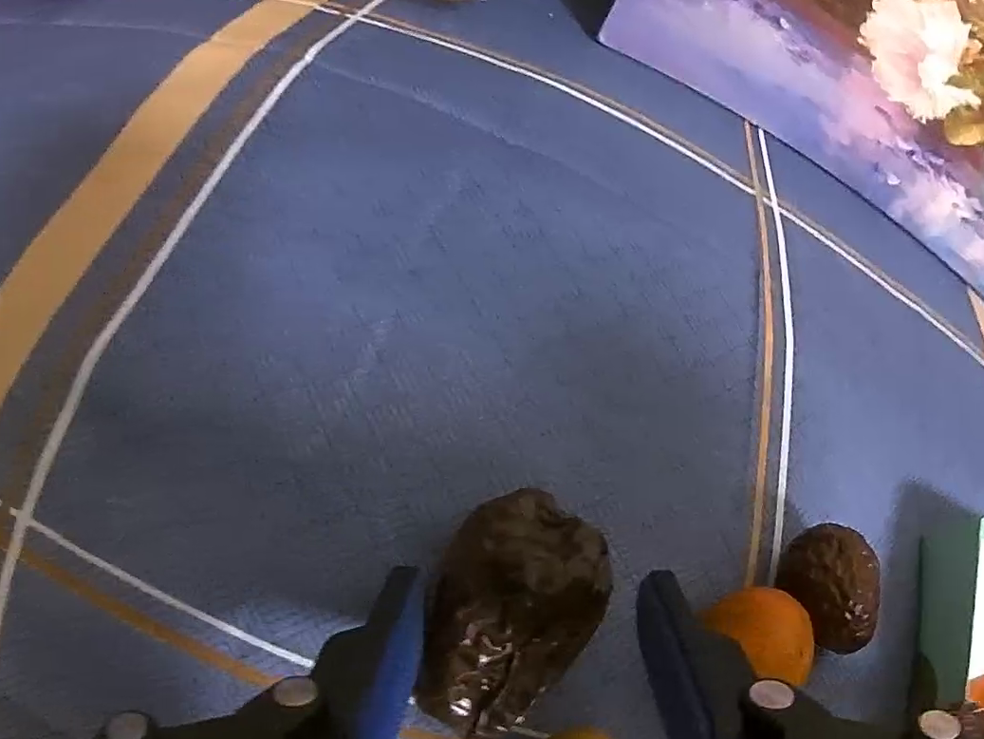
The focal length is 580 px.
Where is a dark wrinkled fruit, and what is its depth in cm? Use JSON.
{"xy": [525, 575], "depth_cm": 11.0}
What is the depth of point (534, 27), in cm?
23.0
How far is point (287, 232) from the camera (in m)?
0.15
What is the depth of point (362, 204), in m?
0.16
